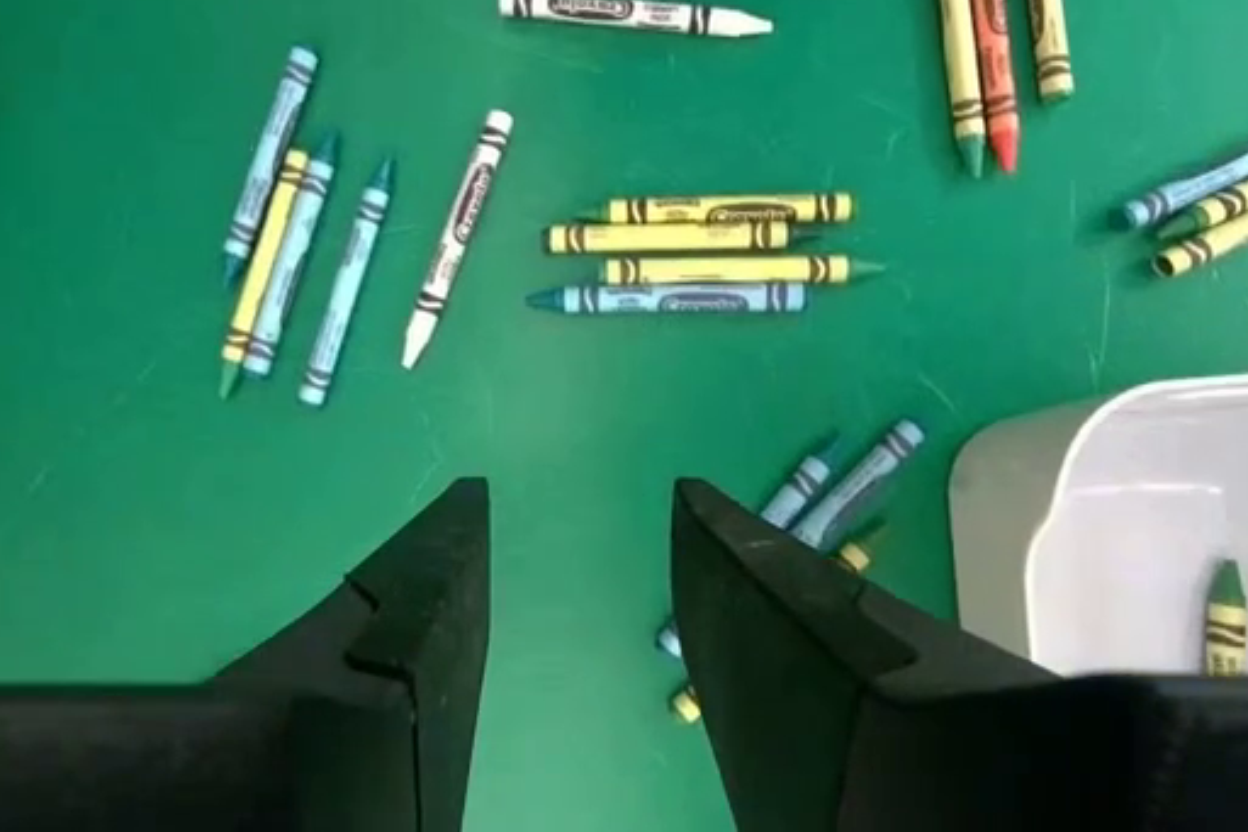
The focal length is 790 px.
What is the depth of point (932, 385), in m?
0.253
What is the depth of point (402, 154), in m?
0.280
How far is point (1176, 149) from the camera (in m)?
0.248
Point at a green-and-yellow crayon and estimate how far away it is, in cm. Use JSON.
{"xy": [295, 161], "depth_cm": 27.8}
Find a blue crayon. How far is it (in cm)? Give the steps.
Position in the image: (300, 57)
Edge pixels: (225, 280), (306, 50)
Span in the image = sqrt((306 - 225)^2 + (280 - 50)^2) = 244 px
Real span ≈ 8.6 cm
Distance = focal length * real span / span in the image = 790 * 8.6 / 244 = 27.8 cm
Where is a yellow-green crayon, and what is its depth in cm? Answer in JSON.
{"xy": [755, 234], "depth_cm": 25.7}
